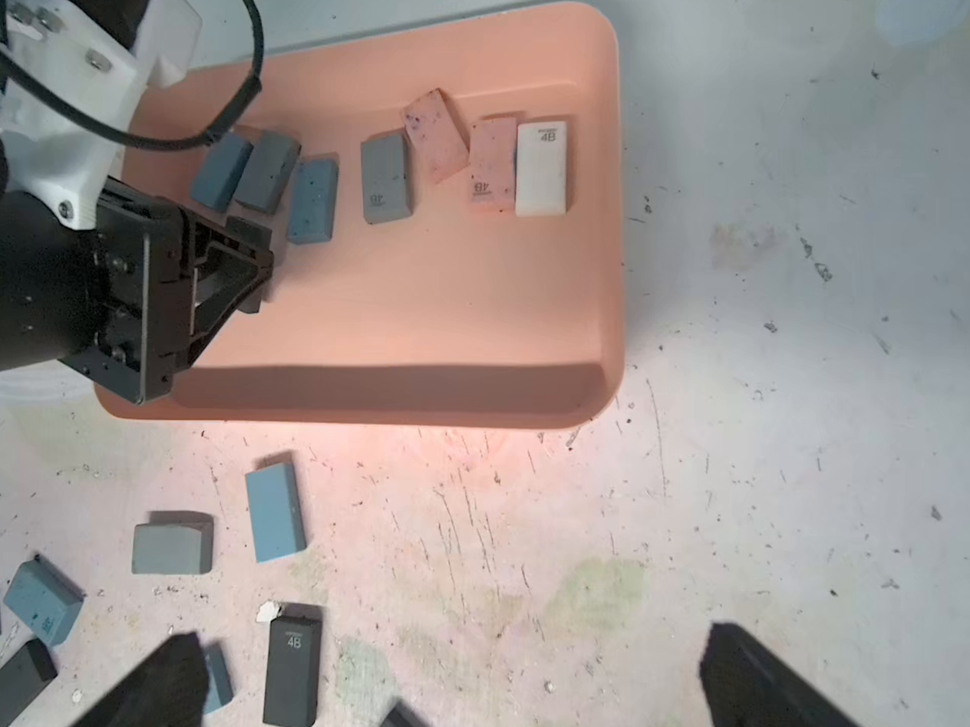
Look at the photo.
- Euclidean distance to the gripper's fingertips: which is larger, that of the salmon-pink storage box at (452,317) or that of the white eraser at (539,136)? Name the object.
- the white eraser
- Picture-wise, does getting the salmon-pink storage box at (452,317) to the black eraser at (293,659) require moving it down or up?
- down
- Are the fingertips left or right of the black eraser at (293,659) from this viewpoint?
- right
